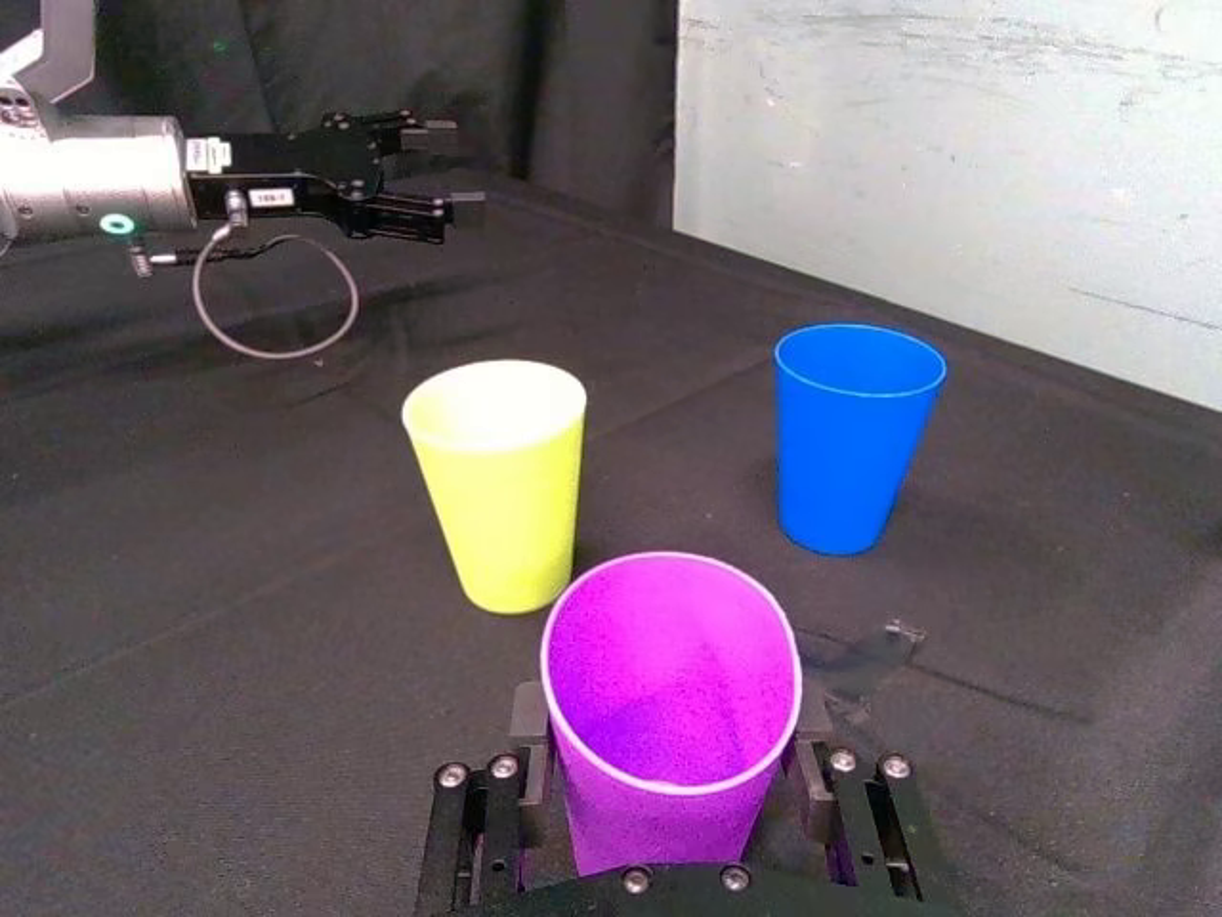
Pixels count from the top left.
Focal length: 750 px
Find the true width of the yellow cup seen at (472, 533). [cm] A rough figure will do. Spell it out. Five centimetres
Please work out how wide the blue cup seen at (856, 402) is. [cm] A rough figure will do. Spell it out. Five centimetres
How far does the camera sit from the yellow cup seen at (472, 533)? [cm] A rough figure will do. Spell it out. Twenty-six centimetres
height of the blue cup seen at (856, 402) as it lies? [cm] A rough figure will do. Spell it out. Eight centimetres
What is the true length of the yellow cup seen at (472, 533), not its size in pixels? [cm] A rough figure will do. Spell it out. Nine centimetres
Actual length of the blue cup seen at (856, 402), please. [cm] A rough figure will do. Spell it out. Ten centimetres
